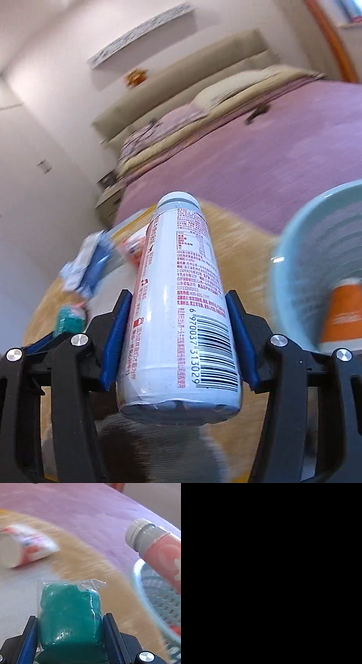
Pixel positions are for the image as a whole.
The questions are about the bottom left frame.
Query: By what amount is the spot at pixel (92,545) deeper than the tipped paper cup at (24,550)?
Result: The spot at pixel (92,545) sits 20.2 in further back.
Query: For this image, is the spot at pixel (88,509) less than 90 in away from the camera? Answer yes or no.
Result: Yes.
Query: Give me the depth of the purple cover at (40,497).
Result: It's about 39.9 in away.
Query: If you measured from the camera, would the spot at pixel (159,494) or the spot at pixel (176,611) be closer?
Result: The spot at pixel (176,611), I think.
